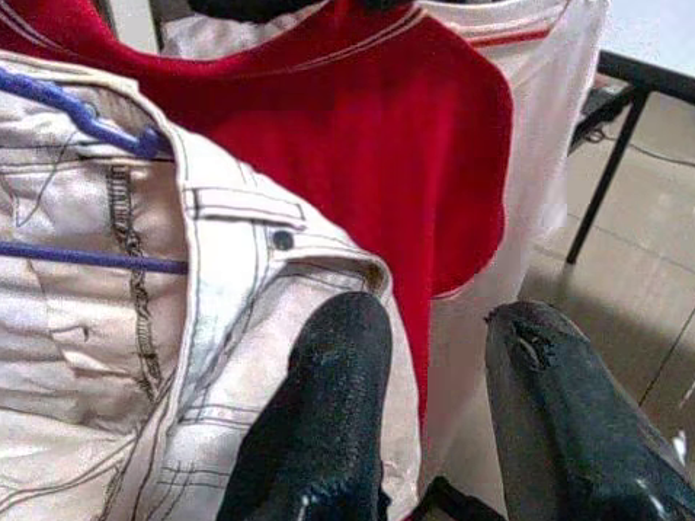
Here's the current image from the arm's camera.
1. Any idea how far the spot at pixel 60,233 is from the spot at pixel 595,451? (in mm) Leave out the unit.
227
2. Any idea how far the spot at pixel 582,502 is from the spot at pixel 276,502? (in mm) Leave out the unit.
31
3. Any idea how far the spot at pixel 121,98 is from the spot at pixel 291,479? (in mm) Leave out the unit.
181
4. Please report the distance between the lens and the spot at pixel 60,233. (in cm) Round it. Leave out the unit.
24
